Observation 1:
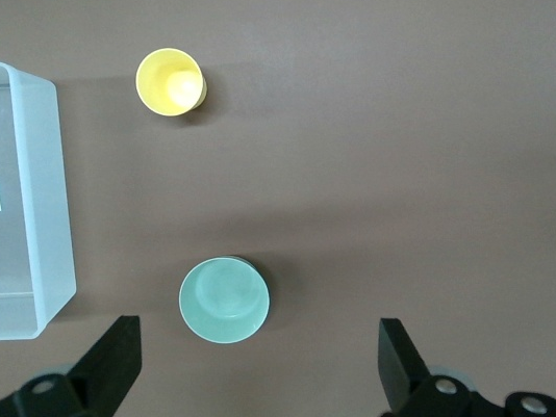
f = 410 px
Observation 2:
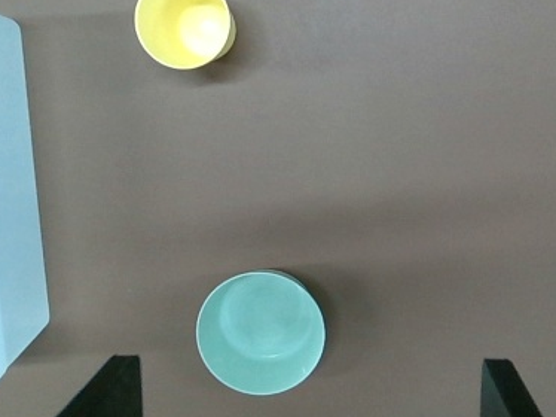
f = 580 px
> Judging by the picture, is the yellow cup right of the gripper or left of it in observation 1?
left
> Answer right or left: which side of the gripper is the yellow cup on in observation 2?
left
